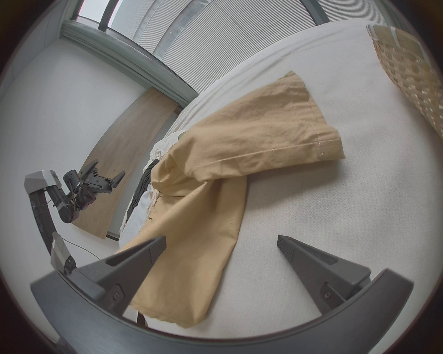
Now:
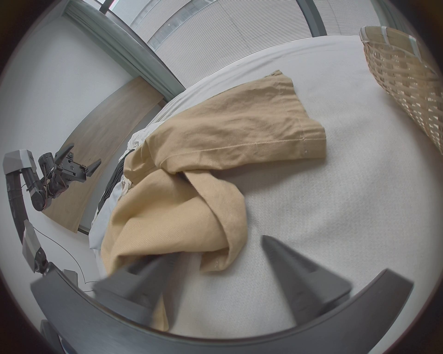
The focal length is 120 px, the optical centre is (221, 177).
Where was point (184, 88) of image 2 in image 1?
[197, 94]
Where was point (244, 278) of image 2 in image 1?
[271, 281]
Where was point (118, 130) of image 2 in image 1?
[139, 141]
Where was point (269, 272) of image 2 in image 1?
[293, 275]
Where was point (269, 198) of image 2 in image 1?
[293, 207]
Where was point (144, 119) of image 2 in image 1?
[162, 127]
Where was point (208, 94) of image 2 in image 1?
[223, 99]
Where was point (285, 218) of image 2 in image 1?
[308, 226]
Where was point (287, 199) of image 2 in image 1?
[310, 208]
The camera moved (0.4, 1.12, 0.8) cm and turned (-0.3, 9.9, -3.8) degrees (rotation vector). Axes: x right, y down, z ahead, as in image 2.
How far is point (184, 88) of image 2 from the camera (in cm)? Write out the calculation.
Same point in image 1: (197, 94)
Lens distortion: too large to triangulate
Depth ≈ 104.3 cm
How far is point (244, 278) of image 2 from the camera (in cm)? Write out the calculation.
Same point in image 1: (271, 281)
Lens distortion: too large to triangulate
Depth ≈ 6.8 cm
